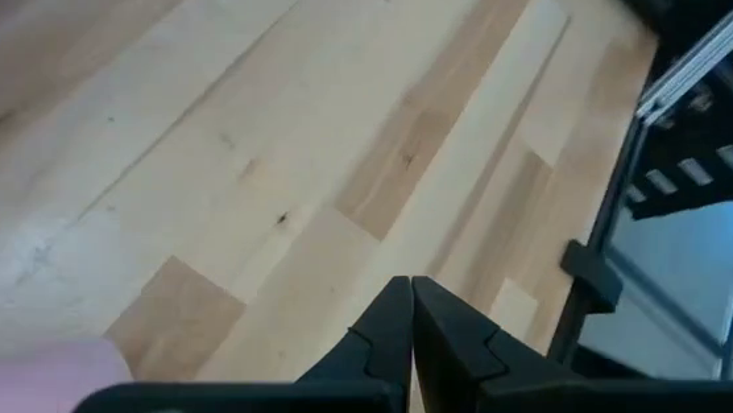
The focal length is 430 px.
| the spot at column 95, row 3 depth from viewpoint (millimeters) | 230 |
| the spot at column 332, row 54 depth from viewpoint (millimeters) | 278 |
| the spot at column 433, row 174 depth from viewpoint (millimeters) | 286 |
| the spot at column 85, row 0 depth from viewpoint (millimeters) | 228 |
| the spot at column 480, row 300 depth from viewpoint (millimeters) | 276 |
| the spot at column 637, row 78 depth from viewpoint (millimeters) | 404 |
